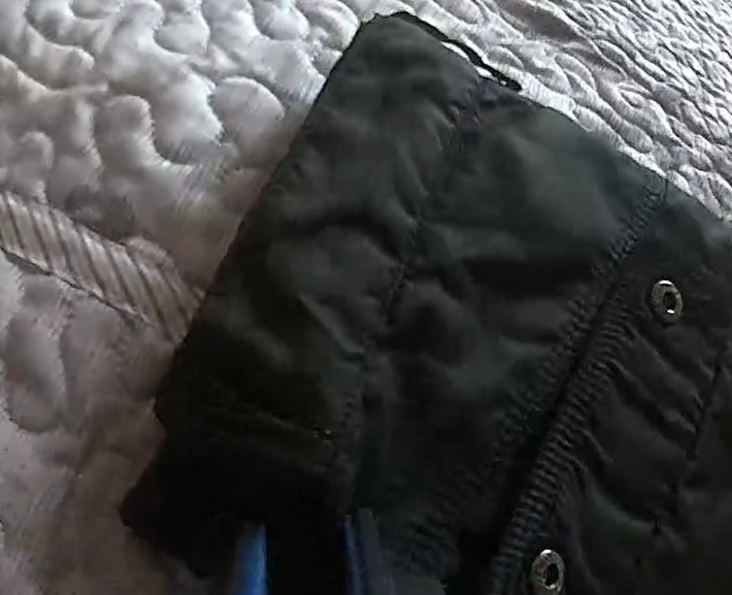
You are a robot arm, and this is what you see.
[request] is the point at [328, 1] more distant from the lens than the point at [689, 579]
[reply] yep
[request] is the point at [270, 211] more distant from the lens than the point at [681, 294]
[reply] nope
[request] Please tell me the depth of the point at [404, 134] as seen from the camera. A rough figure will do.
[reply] 15 centimetres
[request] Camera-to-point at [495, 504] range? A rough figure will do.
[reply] 13 centimetres
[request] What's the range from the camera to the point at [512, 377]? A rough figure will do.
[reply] 14 centimetres
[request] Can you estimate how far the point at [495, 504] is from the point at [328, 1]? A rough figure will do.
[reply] 19 centimetres
